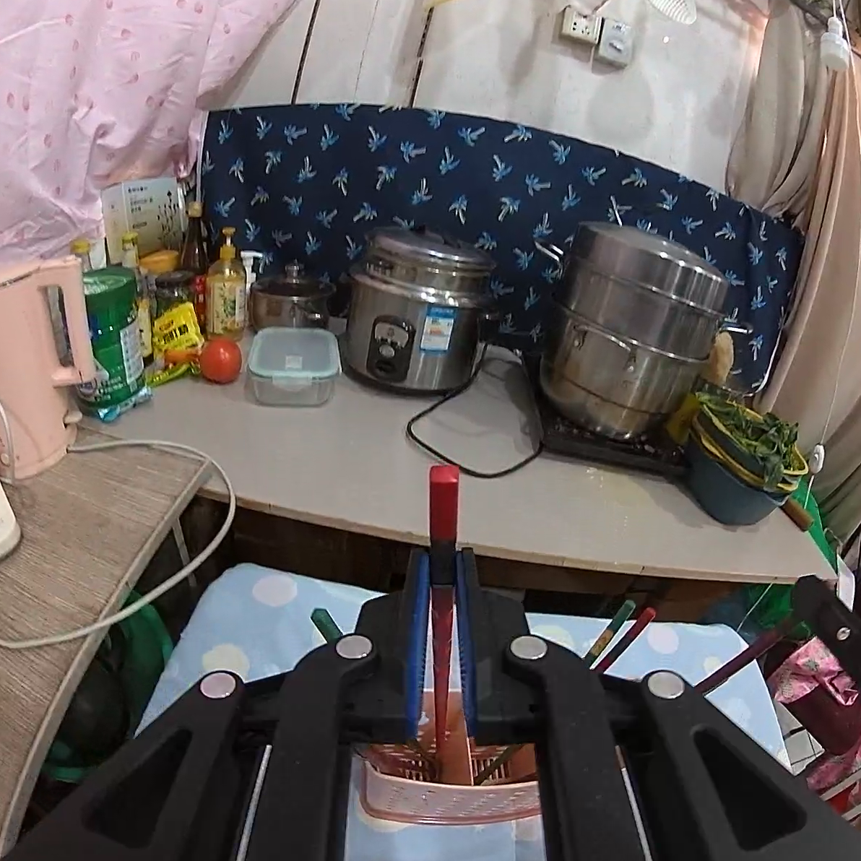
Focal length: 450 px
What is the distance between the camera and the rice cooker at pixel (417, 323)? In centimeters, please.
66.4 cm
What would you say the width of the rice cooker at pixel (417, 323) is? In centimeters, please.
21.7 cm
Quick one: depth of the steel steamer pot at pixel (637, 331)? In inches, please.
22.5 in
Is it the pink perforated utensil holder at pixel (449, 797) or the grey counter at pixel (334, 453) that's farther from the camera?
the grey counter
